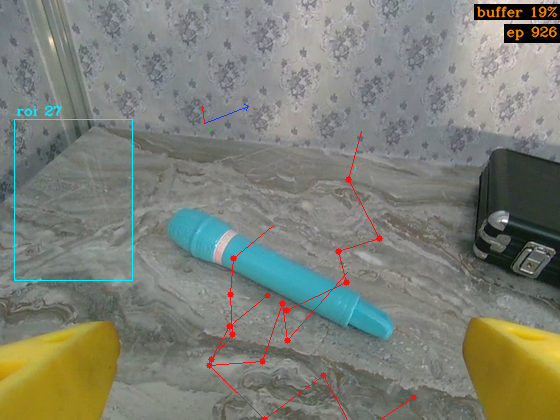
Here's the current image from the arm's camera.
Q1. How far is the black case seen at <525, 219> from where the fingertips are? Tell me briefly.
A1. approx 365 millimetres

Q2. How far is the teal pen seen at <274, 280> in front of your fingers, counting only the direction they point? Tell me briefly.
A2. Looks like 189 millimetres.

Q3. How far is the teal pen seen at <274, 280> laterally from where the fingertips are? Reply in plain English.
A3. 12 millimetres left to line up with the teal pen seen at <274, 280>.

